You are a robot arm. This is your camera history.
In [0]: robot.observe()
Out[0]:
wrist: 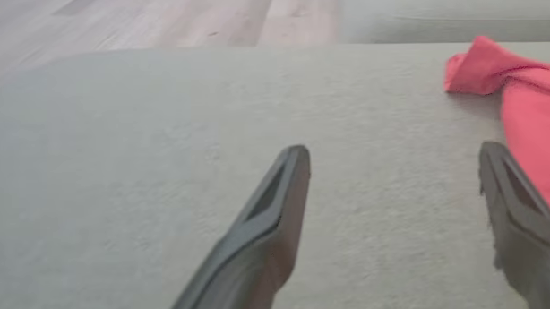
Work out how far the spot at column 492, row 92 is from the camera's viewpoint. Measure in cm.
around 32.7 cm
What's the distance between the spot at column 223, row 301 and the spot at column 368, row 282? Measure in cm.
around 16.3 cm
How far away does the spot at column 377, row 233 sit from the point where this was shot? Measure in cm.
around 24.0 cm
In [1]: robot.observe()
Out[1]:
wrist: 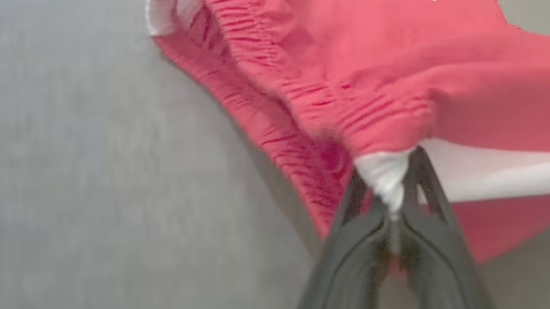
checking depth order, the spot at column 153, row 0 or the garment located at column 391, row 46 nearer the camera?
the garment located at column 391, row 46
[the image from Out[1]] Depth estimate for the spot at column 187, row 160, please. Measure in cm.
around 18.0 cm
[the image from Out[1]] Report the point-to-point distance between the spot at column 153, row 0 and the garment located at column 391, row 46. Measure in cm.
around 11.4 cm
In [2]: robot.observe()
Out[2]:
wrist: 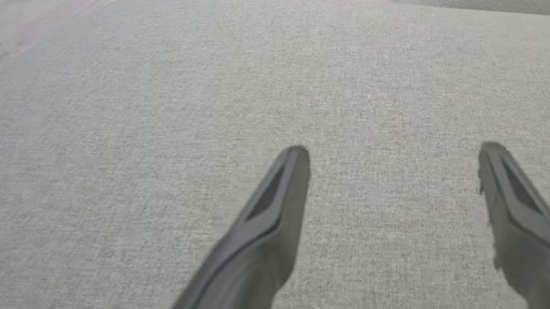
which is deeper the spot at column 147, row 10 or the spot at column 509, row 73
the spot at column 147, row 10
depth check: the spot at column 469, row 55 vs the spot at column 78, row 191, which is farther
the spot at column 469, row 55
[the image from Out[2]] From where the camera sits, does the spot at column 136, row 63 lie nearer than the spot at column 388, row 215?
no
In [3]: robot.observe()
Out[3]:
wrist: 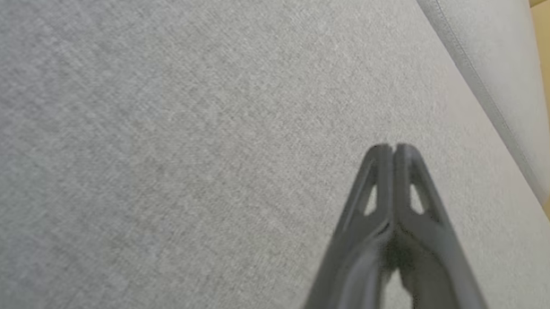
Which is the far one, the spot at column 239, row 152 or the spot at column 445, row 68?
the spot at column 445, row 68
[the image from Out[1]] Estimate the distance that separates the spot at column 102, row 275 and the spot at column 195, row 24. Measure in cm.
around 12.0 cm
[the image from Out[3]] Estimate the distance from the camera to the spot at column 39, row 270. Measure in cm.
around 13.6 cm
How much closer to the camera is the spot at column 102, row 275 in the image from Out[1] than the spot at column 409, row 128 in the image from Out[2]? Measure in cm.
11.5 cm
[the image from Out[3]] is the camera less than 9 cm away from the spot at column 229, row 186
no
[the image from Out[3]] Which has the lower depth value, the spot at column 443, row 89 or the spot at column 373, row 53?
the spot at column 373, row 53
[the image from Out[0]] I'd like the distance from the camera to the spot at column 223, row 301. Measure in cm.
around 7.0 cm
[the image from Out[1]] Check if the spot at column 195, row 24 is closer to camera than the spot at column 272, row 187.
no
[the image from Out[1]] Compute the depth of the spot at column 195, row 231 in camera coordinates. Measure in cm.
around 16.0 cm
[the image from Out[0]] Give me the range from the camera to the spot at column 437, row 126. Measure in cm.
around 30.6 cm
